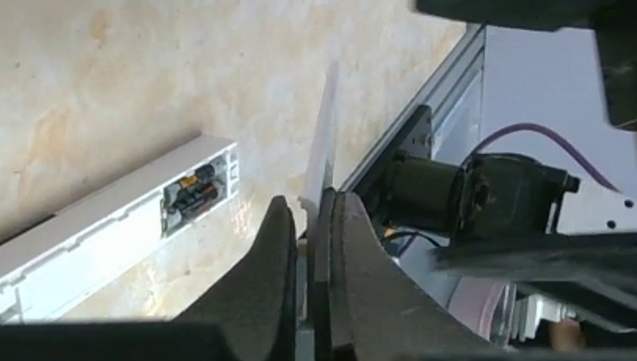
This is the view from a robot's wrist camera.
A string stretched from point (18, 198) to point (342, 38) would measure 276 mm.
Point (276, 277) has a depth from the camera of 105 mm.
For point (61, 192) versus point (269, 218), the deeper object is point (61, 192).
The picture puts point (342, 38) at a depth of 472 mm.
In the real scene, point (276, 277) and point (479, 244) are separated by 102 mm, point to point.
